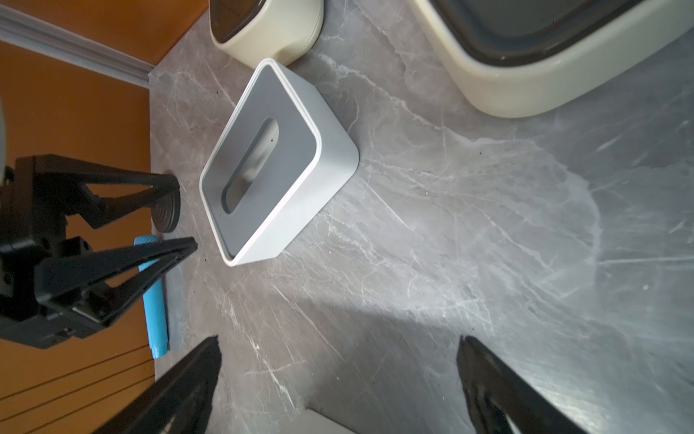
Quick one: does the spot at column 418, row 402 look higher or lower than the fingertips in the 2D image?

Lower.

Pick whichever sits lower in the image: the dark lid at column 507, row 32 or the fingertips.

The fingertips.

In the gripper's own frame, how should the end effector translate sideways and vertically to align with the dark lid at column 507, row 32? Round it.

Right: 3in, up: 4in.

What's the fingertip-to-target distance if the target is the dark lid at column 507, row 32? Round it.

6in.

